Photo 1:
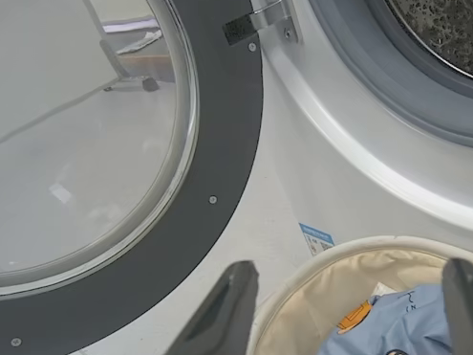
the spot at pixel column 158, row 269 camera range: 465 mm
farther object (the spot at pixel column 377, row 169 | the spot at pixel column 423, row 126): the spot at pixel column 377, row 169
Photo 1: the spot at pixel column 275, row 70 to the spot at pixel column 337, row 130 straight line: 91 mm
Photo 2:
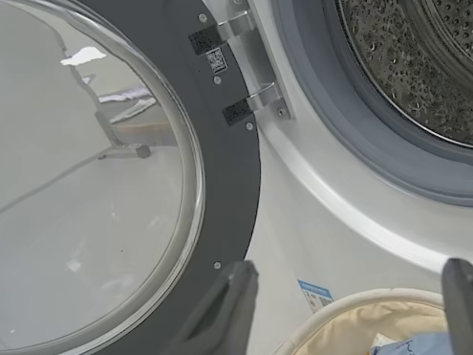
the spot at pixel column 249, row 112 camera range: 497 mm
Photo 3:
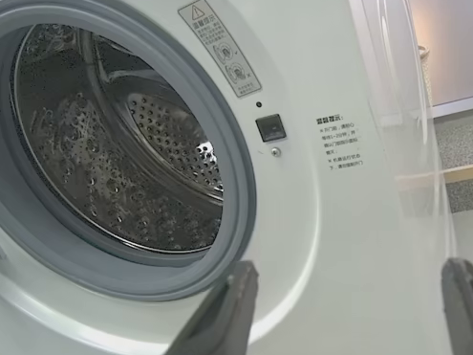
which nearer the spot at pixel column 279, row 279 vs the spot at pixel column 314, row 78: the spot at pixel column 314, row 78
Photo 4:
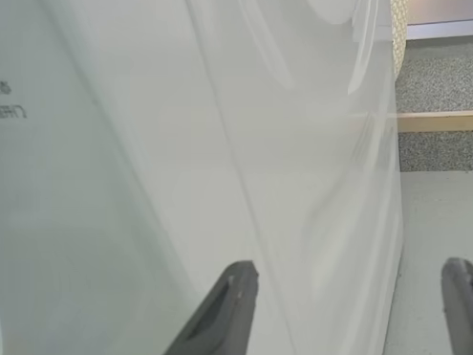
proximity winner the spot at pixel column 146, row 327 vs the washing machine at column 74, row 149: the washing machine at column 74, row 149
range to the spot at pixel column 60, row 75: 122 mm
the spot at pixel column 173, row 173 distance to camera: 148 mm
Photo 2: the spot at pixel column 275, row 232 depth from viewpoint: 671 mm
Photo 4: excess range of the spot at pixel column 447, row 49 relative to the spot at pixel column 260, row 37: 725 mm
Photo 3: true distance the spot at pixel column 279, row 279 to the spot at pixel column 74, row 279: 257 mm
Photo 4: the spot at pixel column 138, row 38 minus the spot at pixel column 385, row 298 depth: -391 mm
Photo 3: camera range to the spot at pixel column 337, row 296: 451 mm
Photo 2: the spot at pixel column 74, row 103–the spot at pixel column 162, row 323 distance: 214 mm
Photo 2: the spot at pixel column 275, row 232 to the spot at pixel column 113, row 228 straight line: 285 mm
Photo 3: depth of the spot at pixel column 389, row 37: 453 mm
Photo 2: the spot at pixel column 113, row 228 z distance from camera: 434 mm
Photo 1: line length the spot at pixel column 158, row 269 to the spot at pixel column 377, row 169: 236 mm
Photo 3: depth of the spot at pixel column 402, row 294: 421 mm
